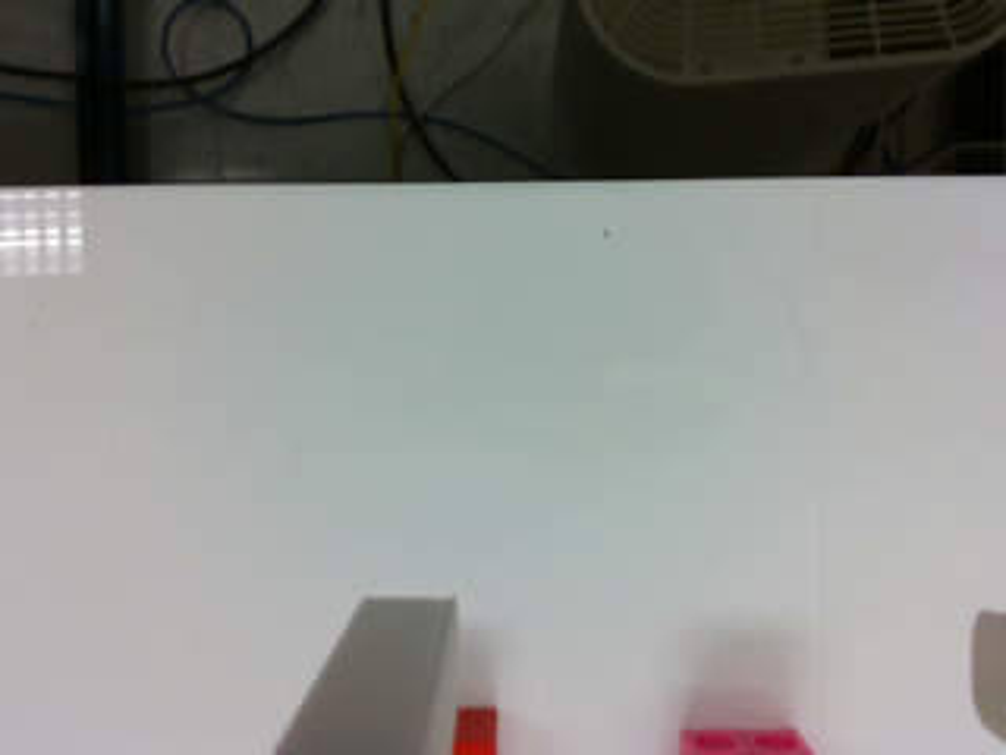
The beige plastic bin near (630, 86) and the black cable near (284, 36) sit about 60.7 centimeters from each other.
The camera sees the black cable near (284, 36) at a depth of 126.6 centimeters.
